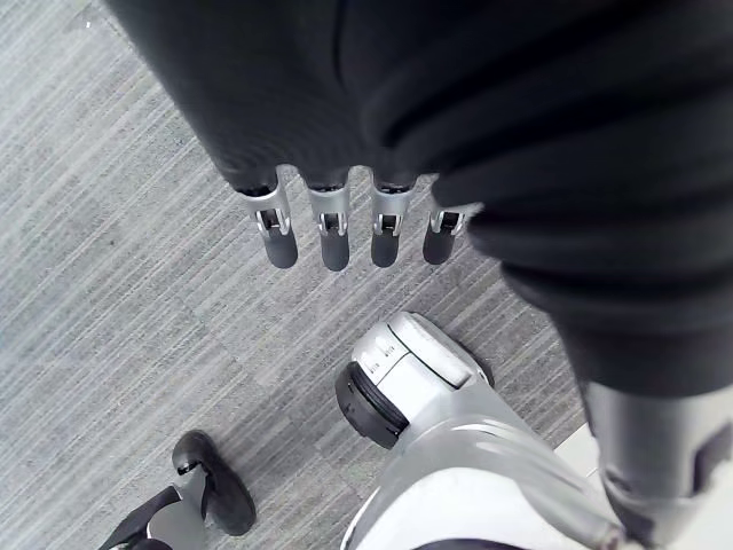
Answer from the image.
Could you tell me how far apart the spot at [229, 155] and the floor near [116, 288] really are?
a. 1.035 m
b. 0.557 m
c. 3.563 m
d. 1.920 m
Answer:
b. 0.557 m
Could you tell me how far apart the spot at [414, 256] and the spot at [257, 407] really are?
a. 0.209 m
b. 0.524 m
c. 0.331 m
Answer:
c. 0.331 m
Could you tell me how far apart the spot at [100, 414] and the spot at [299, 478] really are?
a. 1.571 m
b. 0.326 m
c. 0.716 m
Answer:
b. 0.326 m
